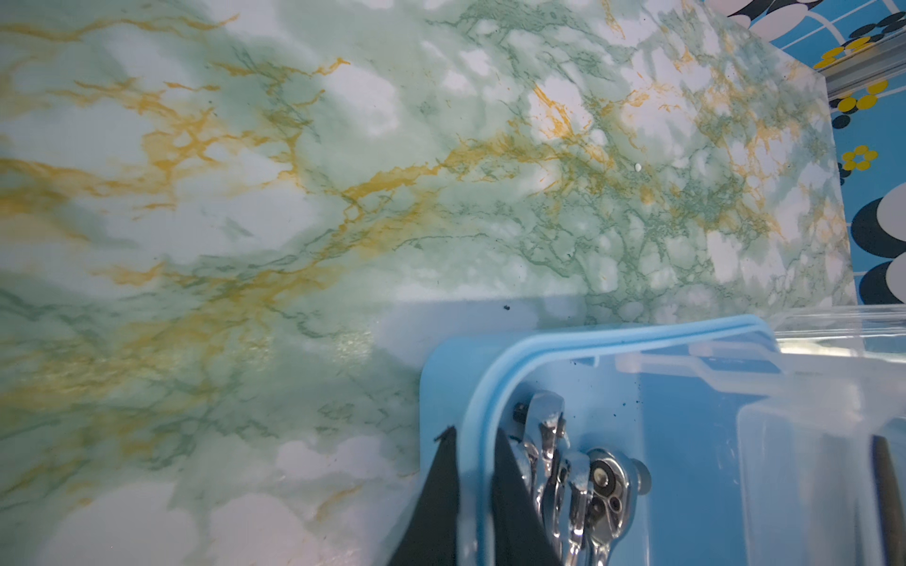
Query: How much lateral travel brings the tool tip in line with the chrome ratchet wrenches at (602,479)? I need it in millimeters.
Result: 63 mm to the right
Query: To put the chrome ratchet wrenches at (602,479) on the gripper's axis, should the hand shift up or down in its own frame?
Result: down
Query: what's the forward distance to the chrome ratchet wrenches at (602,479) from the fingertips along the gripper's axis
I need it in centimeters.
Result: 3.1 cm
